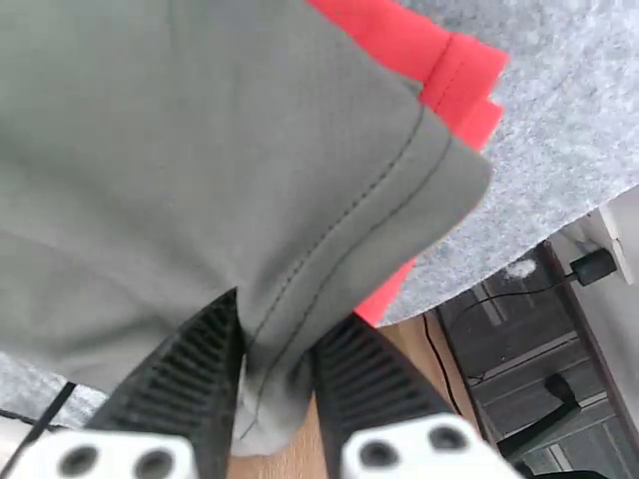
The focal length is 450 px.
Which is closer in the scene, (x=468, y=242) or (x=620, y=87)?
(x=620, y=87)

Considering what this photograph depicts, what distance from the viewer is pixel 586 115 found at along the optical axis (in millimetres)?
160

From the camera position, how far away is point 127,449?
2.89 inches

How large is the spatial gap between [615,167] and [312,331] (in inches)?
5.39

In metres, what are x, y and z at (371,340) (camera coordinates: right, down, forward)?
(0.013, 0.025, 0.104)

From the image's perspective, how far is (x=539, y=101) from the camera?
15.8cm

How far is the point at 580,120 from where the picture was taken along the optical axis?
0.161 meters

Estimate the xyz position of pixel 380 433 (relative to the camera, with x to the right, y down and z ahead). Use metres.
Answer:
(0.011, 0.034, 0.077)

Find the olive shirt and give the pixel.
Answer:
[200, 151]

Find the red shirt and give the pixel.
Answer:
(455, 71)

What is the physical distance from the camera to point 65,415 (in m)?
0.244

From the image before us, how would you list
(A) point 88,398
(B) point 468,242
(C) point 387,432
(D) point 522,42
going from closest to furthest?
(C) point 387,432
(D) point 522,42
(B) point 468,242
(A) point 88,398

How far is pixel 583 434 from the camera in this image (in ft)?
4.309

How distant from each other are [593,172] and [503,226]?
0.121ft

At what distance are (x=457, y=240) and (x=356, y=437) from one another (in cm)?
12.6

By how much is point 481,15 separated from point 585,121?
5.4 cm

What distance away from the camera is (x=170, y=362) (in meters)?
0.094

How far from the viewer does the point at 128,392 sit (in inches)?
3.40

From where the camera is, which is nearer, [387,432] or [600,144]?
[387,432]
